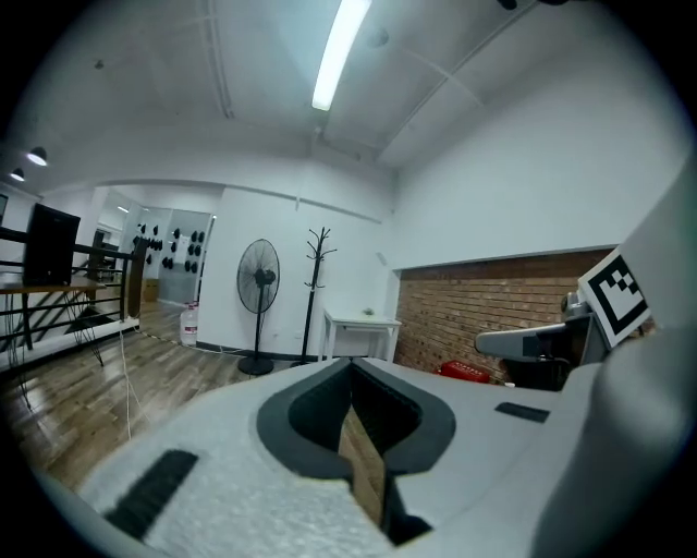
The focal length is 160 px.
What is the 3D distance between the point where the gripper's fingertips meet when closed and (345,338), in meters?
2.21

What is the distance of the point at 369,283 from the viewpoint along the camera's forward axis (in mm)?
2266

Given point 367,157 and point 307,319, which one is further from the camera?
point 367,157

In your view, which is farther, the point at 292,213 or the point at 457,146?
the point at 292,213

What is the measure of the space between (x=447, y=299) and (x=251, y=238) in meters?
2.31

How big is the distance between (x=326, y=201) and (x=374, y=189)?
2.628 feet

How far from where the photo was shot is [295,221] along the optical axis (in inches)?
78.28

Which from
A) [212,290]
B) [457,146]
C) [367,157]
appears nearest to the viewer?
[457,146]

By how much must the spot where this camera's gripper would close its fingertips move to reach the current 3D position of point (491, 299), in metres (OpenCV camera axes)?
(1.147, 0.125, 0.958)

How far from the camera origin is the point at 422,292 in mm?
1855

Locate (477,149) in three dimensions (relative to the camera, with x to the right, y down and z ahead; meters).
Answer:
(1.226, -1.204, 1.075)

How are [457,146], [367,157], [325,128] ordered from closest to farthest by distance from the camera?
[457,146], [325,128], [367,157]

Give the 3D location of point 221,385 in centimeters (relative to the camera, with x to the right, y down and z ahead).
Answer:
(-113.1, 97.4, 109.9)

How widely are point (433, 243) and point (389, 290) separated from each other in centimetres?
93.2

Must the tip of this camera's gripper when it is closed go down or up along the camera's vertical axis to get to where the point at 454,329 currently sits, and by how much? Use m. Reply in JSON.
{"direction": "down", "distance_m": 0.441}

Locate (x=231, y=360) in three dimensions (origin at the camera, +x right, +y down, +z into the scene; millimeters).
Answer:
(-1371, 983, 1580)

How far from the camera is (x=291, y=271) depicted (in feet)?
6.42

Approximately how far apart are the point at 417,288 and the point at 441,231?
744 mm

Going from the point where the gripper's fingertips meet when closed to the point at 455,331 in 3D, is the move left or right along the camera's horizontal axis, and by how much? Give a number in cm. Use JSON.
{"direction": "right", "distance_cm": 99.3}

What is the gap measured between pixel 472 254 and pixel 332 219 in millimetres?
1672

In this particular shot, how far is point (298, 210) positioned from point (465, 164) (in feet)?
6.46

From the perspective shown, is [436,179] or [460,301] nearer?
[460,301]

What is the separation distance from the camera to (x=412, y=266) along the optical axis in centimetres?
188.6

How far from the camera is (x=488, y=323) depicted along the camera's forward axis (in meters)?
1.05

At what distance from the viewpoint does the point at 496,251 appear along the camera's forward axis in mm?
967

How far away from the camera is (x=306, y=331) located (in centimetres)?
181.0

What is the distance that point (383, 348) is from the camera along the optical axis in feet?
7.01
